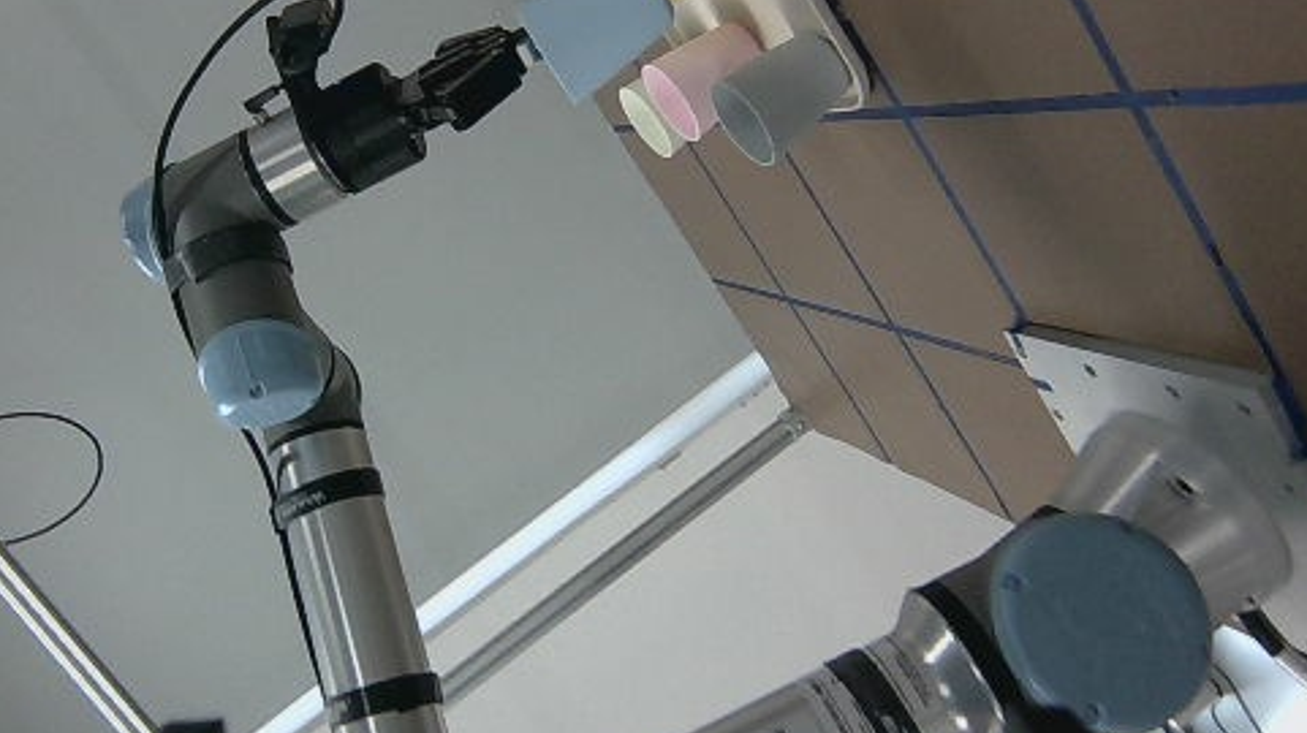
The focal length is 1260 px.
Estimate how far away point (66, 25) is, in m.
2.501
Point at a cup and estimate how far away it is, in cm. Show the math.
Location: (773, 99)
Endpoints: (730, 138), (827, 42)
Size in pixels = √((827 - 730)² + (138 - 42)²) = 136 px
True size ≈ 10.2 cm
Depth = focal length × true size / size in pixels = 1260 × 10.2 / 136 = 94.5 cm
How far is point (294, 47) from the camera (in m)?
0.843
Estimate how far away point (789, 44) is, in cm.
93.8
